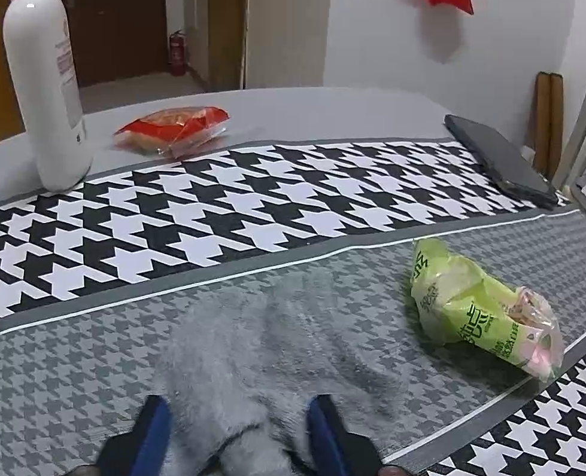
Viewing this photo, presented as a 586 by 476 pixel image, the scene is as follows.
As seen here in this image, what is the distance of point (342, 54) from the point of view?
3.930ft

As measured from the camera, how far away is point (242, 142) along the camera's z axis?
0.29 metres

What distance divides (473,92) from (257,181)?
169.8cm

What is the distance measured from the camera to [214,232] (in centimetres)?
19.9

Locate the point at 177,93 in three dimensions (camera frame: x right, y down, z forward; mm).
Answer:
(-888, -1223, 2768)

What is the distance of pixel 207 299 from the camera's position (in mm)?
161

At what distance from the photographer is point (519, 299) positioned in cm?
14.3

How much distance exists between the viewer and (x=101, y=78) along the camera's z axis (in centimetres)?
307.1

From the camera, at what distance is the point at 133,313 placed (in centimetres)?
15.1

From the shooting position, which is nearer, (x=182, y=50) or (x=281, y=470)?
(x=281, y=470)

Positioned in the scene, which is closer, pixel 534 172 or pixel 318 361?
pixel 318 361

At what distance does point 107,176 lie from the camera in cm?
24.2

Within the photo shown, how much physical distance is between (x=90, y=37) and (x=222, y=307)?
376.8 cm

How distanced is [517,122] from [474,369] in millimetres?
2159

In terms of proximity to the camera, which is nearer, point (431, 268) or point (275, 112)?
point (431, 268)

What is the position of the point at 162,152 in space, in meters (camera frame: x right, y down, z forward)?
(-0.094, -0.066, 0.258)

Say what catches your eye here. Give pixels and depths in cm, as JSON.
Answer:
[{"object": "green snack bag", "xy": [482, 311], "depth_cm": 13.4}, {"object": "table mat", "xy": [127, 227], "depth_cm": 19.7}, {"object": "grey cloth", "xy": [265, 365], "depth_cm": 13.9}]

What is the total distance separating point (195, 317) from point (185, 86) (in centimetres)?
321.0
